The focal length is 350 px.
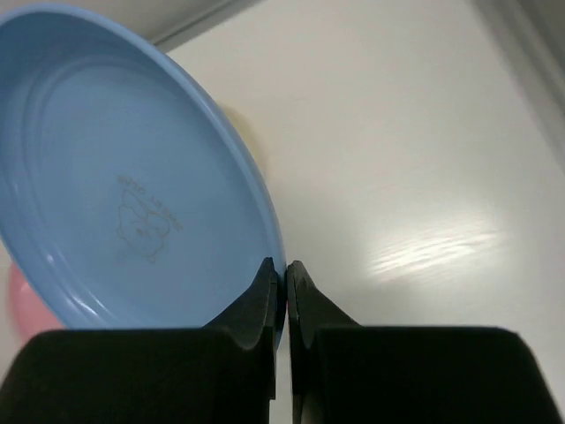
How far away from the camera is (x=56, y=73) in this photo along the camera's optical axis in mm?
167

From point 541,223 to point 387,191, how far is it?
14.6 cm

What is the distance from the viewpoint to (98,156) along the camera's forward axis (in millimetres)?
180

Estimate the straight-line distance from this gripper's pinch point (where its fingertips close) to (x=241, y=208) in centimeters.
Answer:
3.2

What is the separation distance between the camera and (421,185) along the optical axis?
0.365m

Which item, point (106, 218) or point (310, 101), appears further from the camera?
point (310, 101)

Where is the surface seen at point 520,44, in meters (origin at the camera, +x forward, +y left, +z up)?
(0.367, -0.247, 0.183)

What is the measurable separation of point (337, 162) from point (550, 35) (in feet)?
0.839

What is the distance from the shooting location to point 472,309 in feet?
1.088

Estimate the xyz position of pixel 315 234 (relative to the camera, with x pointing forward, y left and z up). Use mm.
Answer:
(389, -30, -20)

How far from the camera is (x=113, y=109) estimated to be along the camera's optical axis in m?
0.165

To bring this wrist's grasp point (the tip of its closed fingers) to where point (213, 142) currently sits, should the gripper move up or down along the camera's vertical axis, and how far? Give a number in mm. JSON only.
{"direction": "up", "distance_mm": 53}

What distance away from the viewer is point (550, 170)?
13.15 inches

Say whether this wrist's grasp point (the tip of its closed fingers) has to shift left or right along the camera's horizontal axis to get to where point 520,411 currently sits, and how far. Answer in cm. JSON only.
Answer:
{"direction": "right", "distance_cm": 2.3}

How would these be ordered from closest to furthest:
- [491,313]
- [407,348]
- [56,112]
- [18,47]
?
[407,348] < [18,47] < [56,112] < [491,313]

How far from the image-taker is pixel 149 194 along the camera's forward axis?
176 mm

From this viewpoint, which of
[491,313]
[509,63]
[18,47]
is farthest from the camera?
[509,63]

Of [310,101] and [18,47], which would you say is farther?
[310,101]

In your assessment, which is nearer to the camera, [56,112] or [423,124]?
[56,112]

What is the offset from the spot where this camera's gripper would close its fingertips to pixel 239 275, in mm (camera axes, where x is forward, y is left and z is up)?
(22, 21, -7)

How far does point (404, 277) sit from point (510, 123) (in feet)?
0.629

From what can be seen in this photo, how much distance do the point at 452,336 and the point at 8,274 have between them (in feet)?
2.092

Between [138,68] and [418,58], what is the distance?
1.114 ft

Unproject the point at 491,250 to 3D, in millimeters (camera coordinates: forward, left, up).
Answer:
(336, -197, -33)

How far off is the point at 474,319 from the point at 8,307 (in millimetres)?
602

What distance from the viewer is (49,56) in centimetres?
15.9

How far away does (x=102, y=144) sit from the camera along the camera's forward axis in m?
0.175
